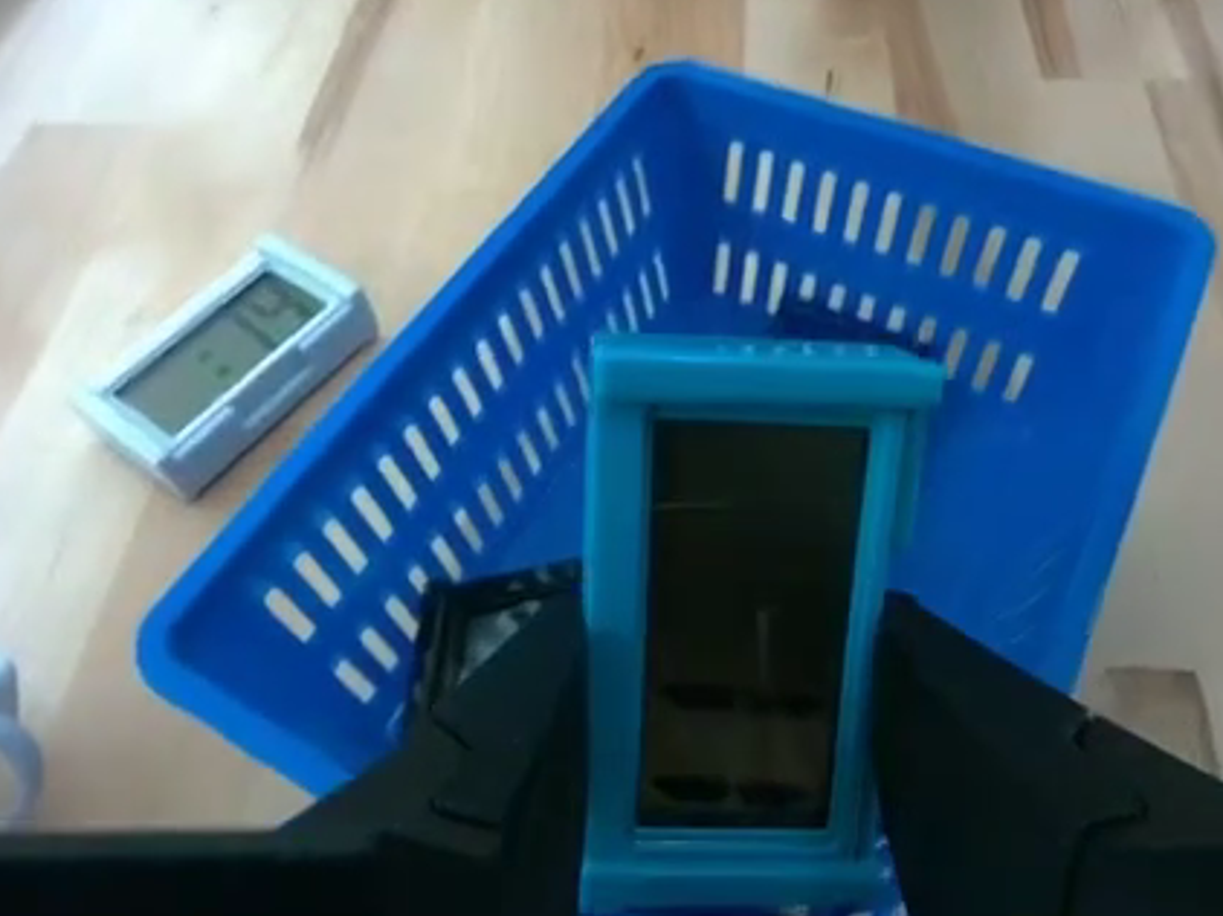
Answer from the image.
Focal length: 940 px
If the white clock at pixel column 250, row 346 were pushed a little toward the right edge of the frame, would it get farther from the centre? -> no
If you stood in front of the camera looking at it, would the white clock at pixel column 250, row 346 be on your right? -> yes
